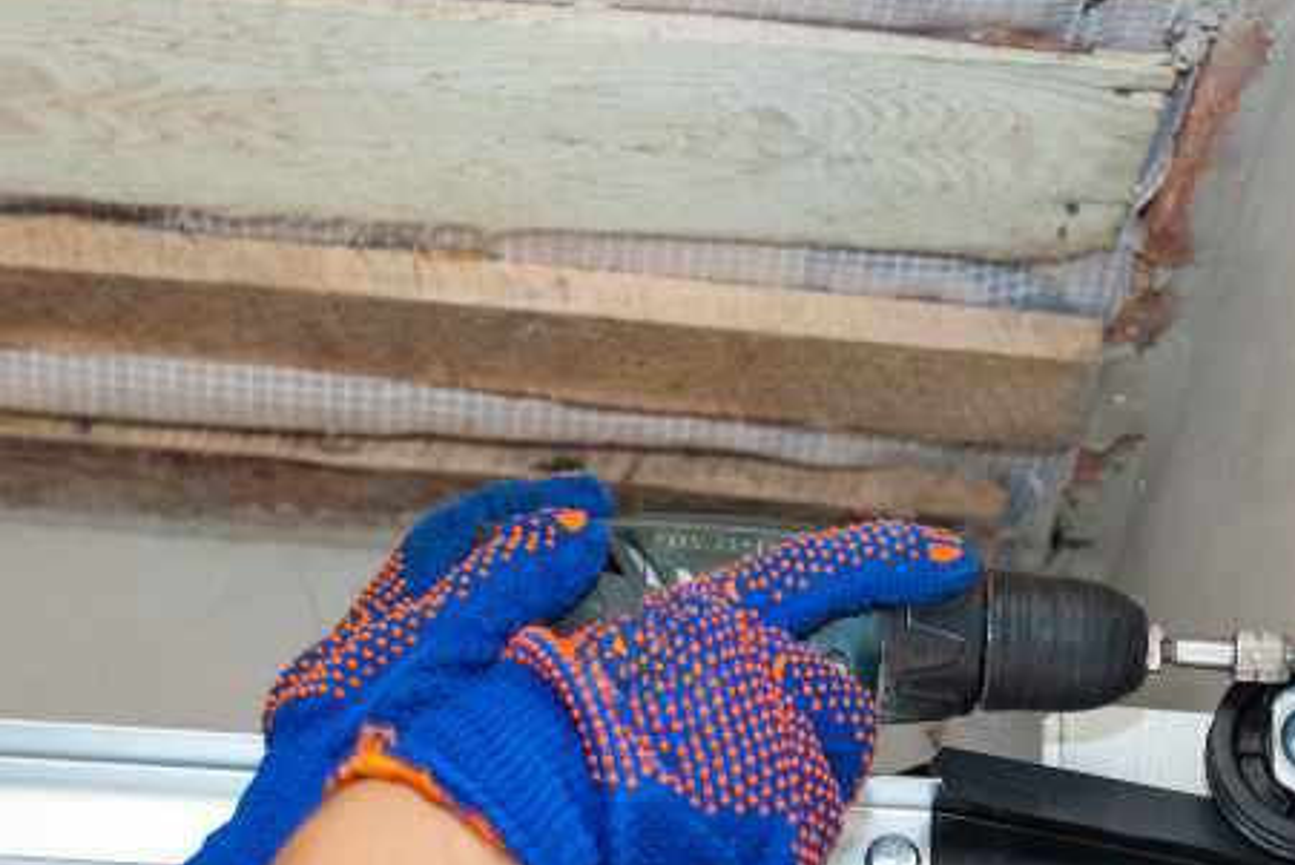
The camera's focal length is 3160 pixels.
From the camera, how far is the glove cuff at (x=501, y=777)? I need it in centimetres. Roughly is fine. 85 cm
